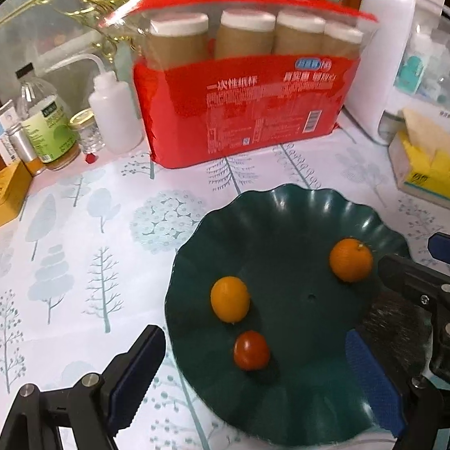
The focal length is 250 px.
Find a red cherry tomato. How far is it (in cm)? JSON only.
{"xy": [250, 348], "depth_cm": 17.5}
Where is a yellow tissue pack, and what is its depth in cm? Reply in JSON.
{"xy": [439, 180], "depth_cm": 26.5}
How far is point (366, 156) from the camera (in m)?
0.338
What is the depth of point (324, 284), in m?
0.225
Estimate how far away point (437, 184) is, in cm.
27.1
